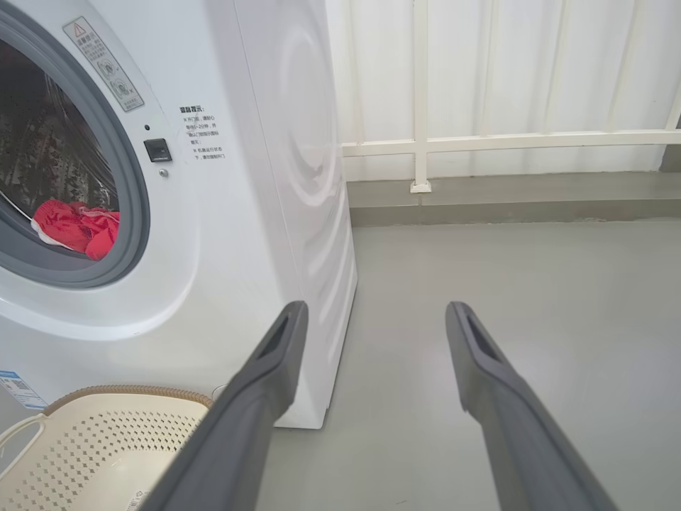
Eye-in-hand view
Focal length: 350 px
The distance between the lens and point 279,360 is 8.3 cm.
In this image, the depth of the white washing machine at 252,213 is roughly 36.1 cm.
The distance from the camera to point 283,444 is 56.4 cm.
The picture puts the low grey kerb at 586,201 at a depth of 105.2 cm.
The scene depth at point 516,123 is 117.8 cm.
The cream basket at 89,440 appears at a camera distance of 55.4 cm.
